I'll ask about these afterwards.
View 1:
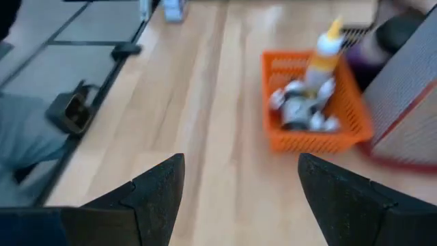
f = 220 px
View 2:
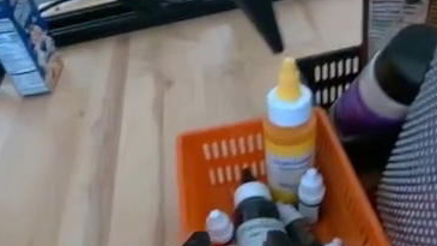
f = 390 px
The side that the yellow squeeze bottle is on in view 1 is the right.
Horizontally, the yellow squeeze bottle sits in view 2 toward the right.
